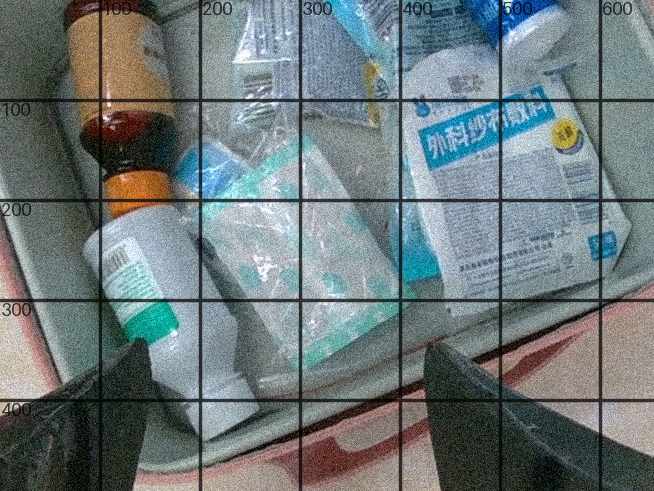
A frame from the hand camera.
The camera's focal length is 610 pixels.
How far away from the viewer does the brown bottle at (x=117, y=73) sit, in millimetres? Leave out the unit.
265

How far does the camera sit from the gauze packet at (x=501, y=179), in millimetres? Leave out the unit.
255

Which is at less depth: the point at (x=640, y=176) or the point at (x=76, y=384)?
point at (x=76, y=384)

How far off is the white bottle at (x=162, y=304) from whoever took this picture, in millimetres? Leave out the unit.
245

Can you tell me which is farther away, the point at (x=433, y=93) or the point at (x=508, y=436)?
point at (x=433, y=93)

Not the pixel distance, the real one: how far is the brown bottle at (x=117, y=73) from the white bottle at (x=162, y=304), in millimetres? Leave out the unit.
104

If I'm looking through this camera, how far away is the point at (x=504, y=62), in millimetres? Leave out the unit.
258

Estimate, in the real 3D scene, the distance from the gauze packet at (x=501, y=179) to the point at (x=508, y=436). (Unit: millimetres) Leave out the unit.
177

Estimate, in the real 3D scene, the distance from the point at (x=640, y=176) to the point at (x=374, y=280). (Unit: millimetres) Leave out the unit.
114

